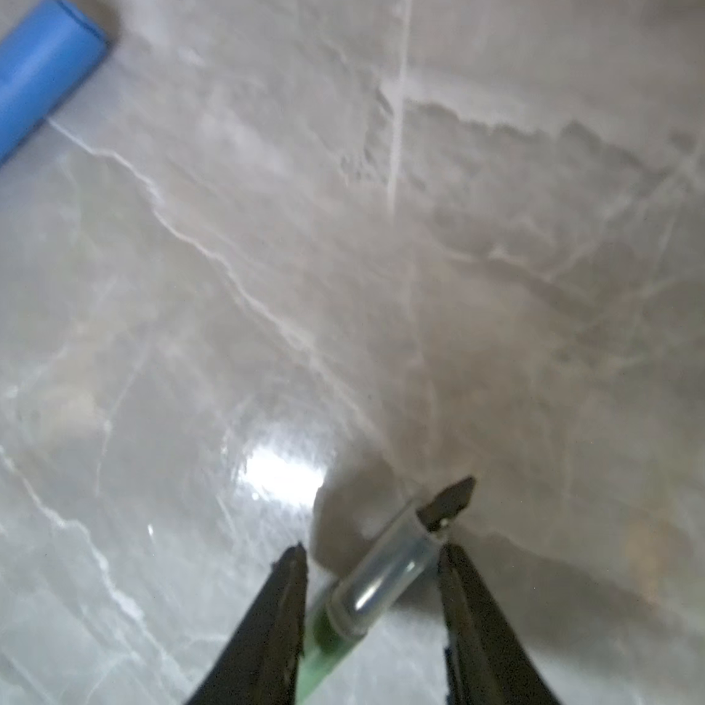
<question>Which side of the photo is the short stubby blue pen cap at pixel (50, 52) not on, left or right?</question>
<answer>right</answer>
<question>Would you be wrong to say the short stubby blue pen cap at pixel (50, 52) is in neither the centre nor the left of the picture?</question>
<answer>yes</answer>
